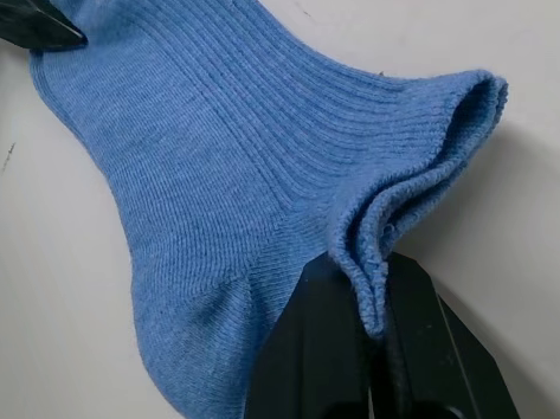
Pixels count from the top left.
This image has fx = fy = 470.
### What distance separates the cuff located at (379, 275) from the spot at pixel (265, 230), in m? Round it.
0.05 m.

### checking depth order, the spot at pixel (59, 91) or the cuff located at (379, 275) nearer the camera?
The cuff located at (379, 275).

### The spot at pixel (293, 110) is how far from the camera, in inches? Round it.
5 in.

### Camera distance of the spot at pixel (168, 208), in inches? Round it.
5 in.

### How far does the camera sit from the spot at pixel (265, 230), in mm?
114 mm.

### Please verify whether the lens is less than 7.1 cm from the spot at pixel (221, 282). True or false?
False.

